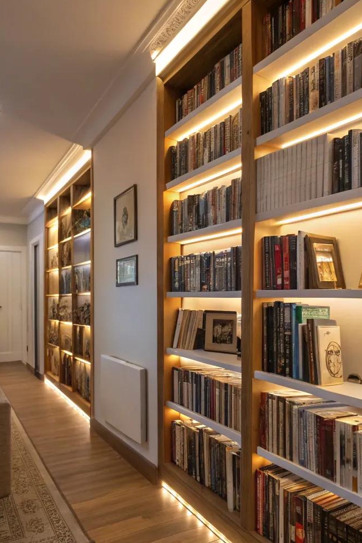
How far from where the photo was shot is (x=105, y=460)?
3.13m

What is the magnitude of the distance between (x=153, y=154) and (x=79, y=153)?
1885 millimetres

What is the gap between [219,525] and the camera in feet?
6.76

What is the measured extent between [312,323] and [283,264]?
28 cm

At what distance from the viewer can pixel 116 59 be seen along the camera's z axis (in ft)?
9.36

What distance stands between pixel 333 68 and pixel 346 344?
1.06 m

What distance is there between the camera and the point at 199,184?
2.59m

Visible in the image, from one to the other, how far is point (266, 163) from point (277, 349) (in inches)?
31.6

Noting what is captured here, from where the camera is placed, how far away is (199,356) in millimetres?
2301

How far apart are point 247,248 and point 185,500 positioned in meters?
1.50

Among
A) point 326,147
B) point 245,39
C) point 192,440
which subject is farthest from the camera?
point 192,440

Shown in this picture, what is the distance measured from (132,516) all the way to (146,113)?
251cm

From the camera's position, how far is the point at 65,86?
319 cm

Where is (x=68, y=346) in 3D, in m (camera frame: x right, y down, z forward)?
(-1.37, 0.92, 5.18)

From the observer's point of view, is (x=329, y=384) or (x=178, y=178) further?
(x=178, y=178)

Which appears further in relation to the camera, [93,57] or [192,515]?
[93,57]

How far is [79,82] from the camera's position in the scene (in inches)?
123

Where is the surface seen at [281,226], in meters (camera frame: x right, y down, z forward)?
(0.47, -0.21, 2.00)

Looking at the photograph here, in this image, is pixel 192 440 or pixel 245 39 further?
pixel 192 440

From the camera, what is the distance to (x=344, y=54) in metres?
1.56

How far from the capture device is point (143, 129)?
9.82ft

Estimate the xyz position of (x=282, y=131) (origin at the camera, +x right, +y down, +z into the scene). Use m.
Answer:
(0.42, -0.57, 1.75)

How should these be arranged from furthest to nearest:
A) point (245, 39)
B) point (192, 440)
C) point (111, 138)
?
point (111, 138) > point (192, 440) > point (245, 39)
